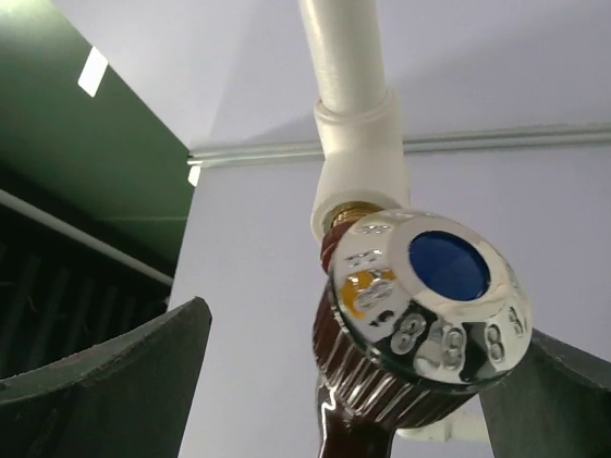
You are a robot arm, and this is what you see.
The camera is separated from the smooth white pipe at (340,14) by 132 millimeters.
